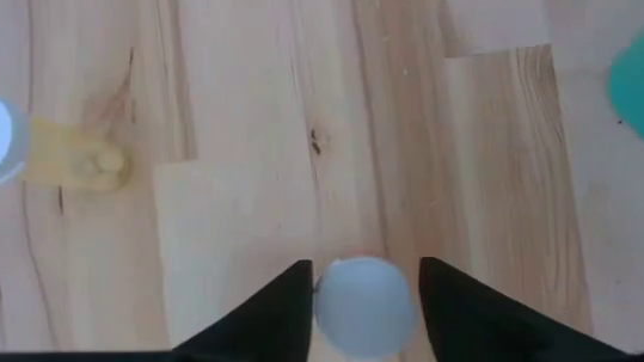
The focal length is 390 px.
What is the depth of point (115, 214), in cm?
17.2
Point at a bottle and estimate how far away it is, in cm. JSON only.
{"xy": [2, 145], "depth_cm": 11.2}
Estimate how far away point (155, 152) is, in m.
0.172
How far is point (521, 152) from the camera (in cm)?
15.8
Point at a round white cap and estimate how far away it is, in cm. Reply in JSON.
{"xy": [363, 299], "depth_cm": 10.0}
